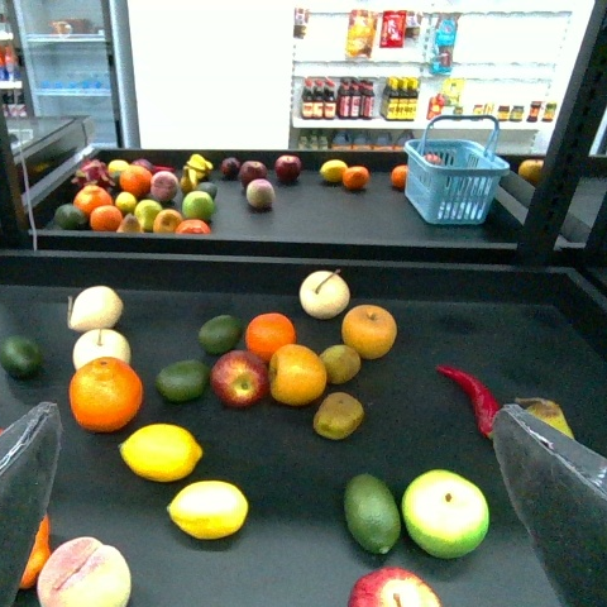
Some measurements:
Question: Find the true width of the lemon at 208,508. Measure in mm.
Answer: I'd put it at 73 millimetres.

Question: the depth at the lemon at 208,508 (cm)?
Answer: Roughly 53 centimetres.

